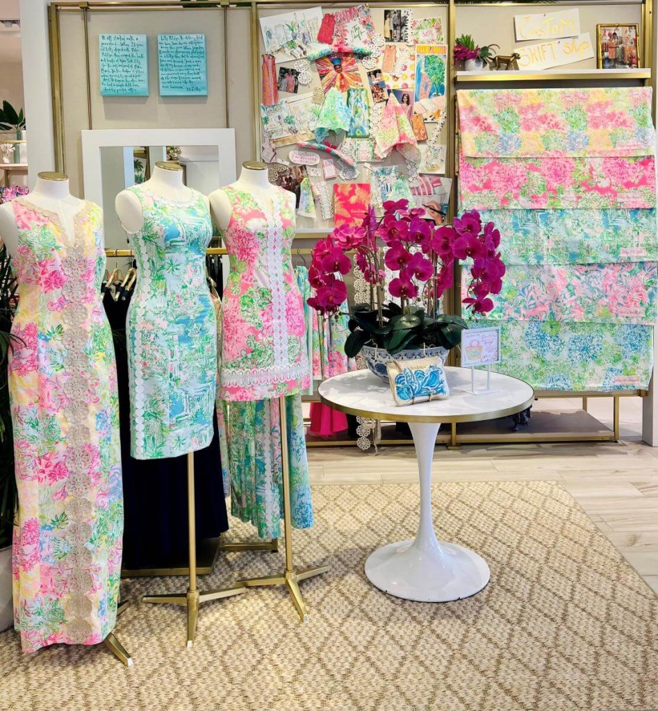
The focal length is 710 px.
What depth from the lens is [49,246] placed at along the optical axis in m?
1.92

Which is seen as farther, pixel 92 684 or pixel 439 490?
pixel 439 490

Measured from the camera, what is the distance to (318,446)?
13.3 feet

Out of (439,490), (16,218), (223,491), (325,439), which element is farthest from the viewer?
(325,439)

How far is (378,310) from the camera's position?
2449mm

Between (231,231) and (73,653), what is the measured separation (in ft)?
4.42

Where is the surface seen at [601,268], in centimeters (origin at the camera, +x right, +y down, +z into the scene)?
(145, -46, 378)

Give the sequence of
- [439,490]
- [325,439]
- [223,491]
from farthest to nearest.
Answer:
[325,439] > [439,490] > [223,491]

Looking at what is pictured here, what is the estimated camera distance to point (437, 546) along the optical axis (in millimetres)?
2504

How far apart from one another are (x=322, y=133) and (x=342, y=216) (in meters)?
0.45

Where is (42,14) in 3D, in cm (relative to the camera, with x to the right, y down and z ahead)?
(-146, -173, 361)

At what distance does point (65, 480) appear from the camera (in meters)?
2.00

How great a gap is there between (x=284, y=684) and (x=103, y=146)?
289 cm

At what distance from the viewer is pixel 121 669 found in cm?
201

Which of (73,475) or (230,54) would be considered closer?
(73,475)

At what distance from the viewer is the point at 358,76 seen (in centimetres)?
377

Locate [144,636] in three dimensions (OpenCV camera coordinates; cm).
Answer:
(-57, 86, 218)

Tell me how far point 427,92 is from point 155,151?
148 centimetres

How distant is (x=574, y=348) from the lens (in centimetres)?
385

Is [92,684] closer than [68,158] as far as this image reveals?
Yes

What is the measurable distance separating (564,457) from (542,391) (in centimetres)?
40

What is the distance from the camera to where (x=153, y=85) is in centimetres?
375

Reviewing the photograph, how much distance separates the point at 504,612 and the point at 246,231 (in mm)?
1450
